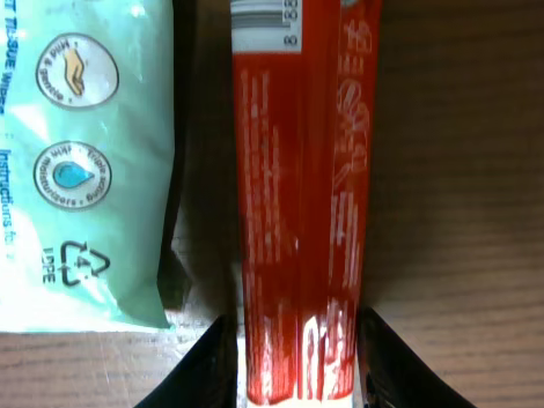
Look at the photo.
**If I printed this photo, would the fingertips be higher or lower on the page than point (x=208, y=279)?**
lower

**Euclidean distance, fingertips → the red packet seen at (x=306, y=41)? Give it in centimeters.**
7.0

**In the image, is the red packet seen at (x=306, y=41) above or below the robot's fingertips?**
above

